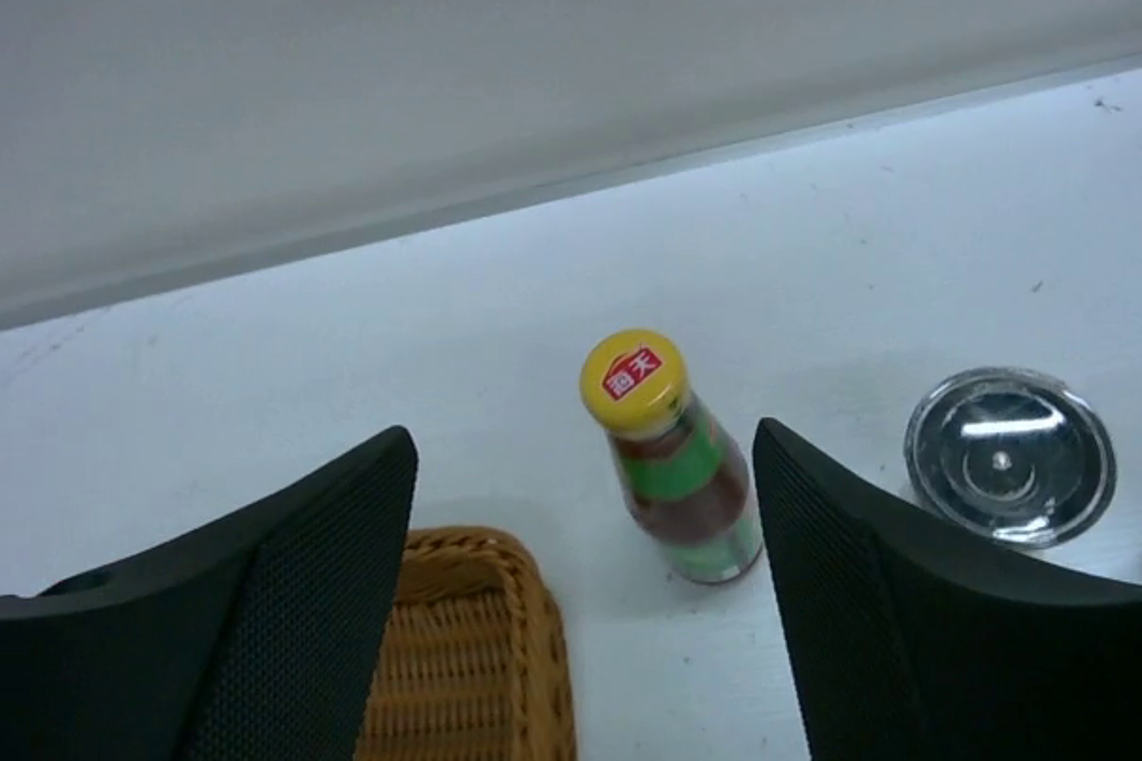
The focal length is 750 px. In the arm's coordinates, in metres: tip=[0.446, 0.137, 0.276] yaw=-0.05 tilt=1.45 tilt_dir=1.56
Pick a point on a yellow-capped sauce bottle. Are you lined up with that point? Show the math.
Yellow-capped sauce bottle: pixel (682, 469)
Spot straight below the gripper: (749, 660)
Offset right in the picture ≈ 0.000 m
Offset up in the picture ≈ 0.037 m
Picture right, in the arm's axes = (cos(yaw), sin(yaw)) = (cos(-0.05), sin(-0.05)) = (0.999, -0.050)
Picture up, in the arm's axes = (-sin(yaw), cos(yaw)) = (0.050, 0.999)
Move = offset right × picture right + offset up × picture up = 0.000 × (0.999, -0.050) + 0.037 × (0.050, 0.999) = (0.002, 0.037) m
Goal = tip + move = (0.446, 0.137) + (0.002, 0.037) = (0.448, 0.174) m
Distance to move = √(0.002² + 0.037²) = 0.037 m
Lined up (within 0.02 m)? 0.037 ≥ 0.02, so no
